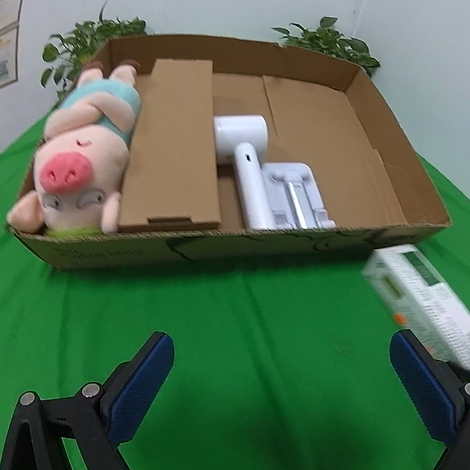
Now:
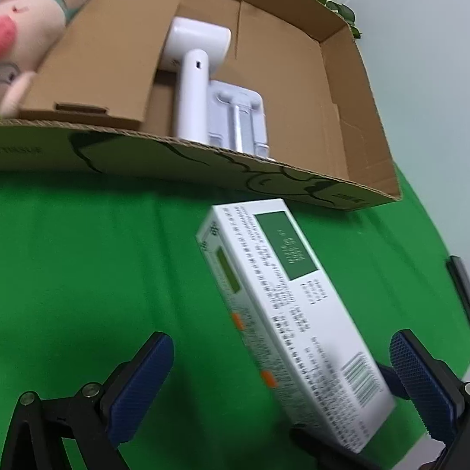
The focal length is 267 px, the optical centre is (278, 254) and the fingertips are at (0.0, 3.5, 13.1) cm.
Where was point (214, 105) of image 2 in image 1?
[271, 186]
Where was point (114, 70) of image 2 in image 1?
[184, 182]
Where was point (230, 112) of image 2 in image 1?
[286, 189]
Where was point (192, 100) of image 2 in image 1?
[253, 190]
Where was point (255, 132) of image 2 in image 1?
[311, 201]
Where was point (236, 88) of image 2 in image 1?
[285, 165]
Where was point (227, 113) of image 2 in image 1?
[284, 190]
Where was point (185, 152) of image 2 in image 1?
[258, 237]
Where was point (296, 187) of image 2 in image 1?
[356, 240]
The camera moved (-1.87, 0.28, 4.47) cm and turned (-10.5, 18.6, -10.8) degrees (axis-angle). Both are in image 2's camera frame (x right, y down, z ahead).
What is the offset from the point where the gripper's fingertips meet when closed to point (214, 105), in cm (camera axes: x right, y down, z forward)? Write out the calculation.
Match in image 1: (271, 186)
Lens distortion: too large to triangulate
Estimated depth ≈ 21.7 cm
Right of the camera ≈ -6.1 cm
Down from the camera ≈ -14.0 cm
Offset = (right, down, depth) - fingertips = (-6.1, -14.0, 21.7) - (0.0, 3.5, 13.1) = (-6.1, -17.5, 8.6) cm
Would closing now pinch that exact spot? no
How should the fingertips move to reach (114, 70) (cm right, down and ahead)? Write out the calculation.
Match in image 1: (184, 182)
Lens distortion: too large to triangulate
Estimated depth ≈ 11.2 cm
Right of the camera ≈ -10.3 cm
Down from the camera ≈ -11.5 cm
Offset = (right, down, depth) - fingertips = (-10.3, -11.5, 11.2) - (0.0, 3.5, 13.1) = (-10.3, -15.0, -1.9) cm
Would closing now pinch that exact spot? no
